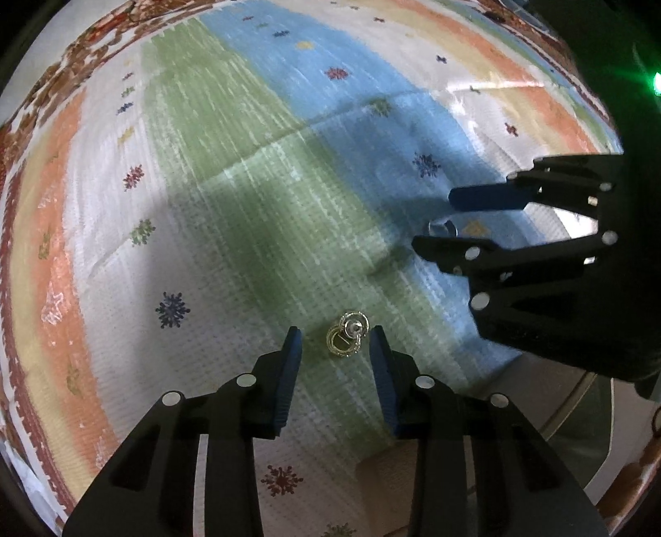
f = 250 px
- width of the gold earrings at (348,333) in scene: 1.8 centimeters.
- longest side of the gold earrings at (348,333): 2.7 centimeters.
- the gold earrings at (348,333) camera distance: 13.3 centimeters.
